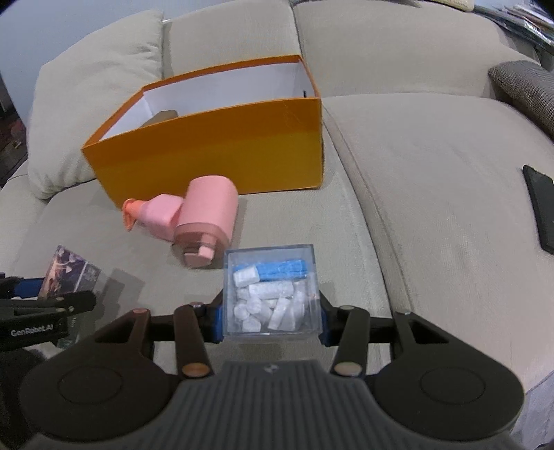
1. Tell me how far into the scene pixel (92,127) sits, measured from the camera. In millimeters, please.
388 millimeters.
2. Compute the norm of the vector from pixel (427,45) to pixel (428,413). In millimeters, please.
761 millimeters.
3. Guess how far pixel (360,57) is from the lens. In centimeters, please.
49.5 centimeters.
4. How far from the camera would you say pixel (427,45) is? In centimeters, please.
45.5 centimeters.
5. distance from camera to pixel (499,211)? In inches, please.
9.6 inches.
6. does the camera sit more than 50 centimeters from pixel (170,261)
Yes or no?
No.
